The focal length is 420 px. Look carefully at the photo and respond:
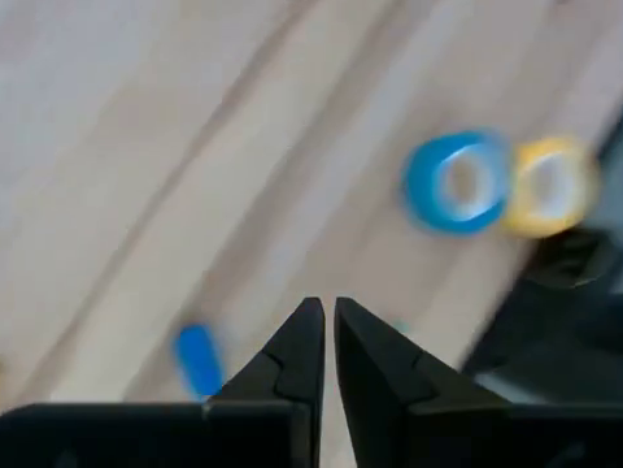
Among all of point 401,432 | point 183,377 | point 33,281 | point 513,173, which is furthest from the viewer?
point 513,173

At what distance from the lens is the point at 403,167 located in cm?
27.5

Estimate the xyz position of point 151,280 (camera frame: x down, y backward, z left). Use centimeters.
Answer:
(2.6, -23.3, 9.1)

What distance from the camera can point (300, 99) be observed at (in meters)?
0.251

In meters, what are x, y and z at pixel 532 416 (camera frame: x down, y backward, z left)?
(0.015, -0.036, -0.018)

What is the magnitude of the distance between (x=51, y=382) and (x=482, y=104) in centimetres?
31.5

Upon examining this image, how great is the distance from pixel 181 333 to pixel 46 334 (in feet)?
0.236

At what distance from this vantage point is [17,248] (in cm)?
21.1

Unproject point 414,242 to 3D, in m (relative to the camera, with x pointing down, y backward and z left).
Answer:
(0.006, -0.282, -0.068)

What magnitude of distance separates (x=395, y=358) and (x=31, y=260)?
21.6cm

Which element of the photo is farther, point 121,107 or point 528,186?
point 528,186

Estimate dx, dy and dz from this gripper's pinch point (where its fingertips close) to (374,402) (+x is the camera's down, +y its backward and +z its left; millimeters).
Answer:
(9, 37, -7)

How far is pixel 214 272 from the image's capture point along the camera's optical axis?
0.244 m

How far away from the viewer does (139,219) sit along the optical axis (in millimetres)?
229

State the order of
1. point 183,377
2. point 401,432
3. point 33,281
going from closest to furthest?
point 401,432 → point 33,281 → point 183,377

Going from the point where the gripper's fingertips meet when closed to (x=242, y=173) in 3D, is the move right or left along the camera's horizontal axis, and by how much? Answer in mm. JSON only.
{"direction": "left", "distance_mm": 45}

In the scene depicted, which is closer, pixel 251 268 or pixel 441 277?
pixel 251 268

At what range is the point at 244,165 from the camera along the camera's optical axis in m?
0.244

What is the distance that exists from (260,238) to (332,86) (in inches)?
4.01

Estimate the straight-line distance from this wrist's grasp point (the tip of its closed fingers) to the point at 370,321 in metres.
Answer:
0.022

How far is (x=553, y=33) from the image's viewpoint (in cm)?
30.0

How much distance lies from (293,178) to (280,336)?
18.1 cm

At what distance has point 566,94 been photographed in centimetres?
30.8

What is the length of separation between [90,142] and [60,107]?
0.074ft

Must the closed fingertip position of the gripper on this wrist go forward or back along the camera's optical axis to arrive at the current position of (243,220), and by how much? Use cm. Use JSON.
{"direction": "forward", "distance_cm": 13.7}

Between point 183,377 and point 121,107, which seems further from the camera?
point 183,377

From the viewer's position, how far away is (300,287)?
0.261 m
